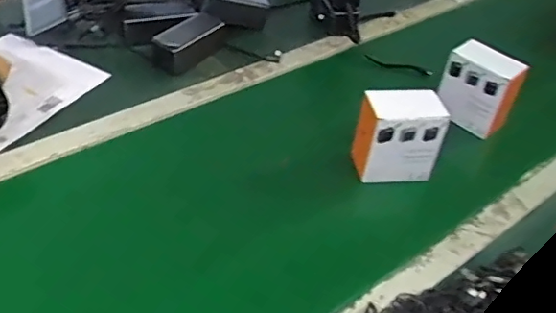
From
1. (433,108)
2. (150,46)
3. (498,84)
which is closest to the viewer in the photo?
(433,108)

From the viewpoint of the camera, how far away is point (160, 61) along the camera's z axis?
918 millimetres

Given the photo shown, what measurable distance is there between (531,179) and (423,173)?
152 mm

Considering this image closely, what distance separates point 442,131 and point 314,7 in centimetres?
43.5

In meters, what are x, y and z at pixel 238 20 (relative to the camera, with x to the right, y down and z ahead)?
(-0.070, -0.238, 1.001)

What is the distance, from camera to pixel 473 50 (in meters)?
0.85

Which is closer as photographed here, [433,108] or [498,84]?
[433,108]

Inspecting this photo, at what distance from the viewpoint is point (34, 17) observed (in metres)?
0.94

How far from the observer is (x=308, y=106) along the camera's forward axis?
3.171 feet

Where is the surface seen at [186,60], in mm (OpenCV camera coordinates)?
(-148, -154, 920)

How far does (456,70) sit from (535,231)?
285 millimetres

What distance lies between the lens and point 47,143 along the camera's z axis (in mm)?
752

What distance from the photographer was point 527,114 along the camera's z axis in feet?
3.31

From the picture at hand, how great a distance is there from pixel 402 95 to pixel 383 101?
31 mm

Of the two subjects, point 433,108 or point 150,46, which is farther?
point 150,46

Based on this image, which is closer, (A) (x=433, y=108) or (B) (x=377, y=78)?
(A) (x=433, y=108)

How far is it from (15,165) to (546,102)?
0.86 m

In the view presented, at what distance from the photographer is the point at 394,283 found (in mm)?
658

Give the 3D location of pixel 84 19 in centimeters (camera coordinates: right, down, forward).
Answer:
(-32.8, -23.2, 96.8)

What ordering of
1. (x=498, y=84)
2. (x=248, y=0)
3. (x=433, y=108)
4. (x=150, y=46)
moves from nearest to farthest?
(x=433, y=108) → (x=498, y=84) → (x=150, y=46) → (x=248, y=0)

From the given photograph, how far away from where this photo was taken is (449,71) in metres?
0.87

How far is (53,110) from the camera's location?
0.82 m

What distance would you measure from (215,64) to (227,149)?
0.480 ft
